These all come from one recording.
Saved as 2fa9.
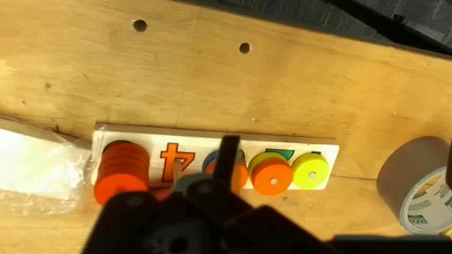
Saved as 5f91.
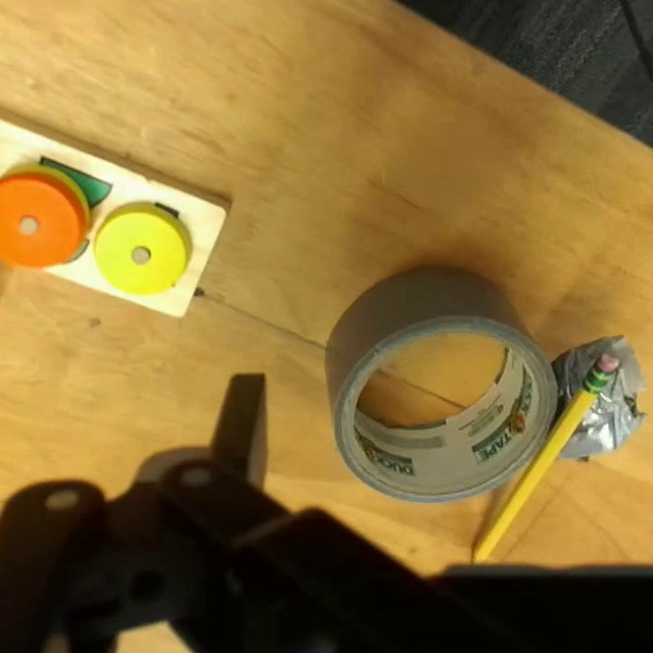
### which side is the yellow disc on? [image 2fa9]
right

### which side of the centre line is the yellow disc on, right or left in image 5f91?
left

